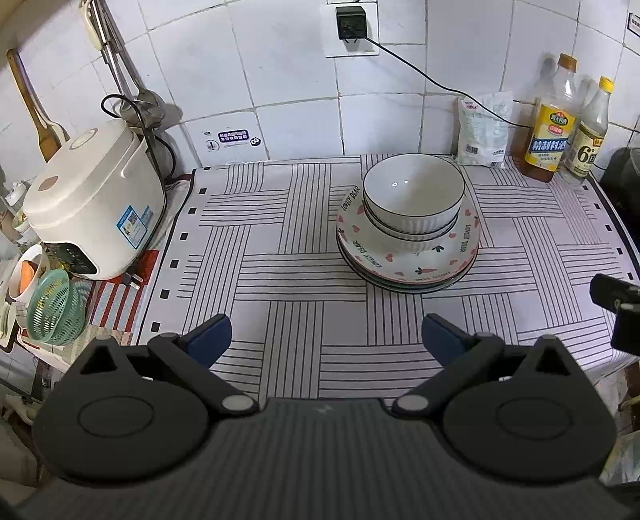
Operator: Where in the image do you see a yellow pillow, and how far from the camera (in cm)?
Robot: I can't spot any yellow pillow.
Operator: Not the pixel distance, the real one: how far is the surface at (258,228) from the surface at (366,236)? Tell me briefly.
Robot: ~17.1 centimetres
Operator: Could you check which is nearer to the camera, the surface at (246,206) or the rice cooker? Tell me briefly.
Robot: The rice cooker, it seems.
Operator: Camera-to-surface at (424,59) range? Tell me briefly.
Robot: Roughly 39.7 centimetres from the viewpoint.
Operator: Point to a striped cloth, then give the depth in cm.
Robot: (280,256), 43.7 centimetres
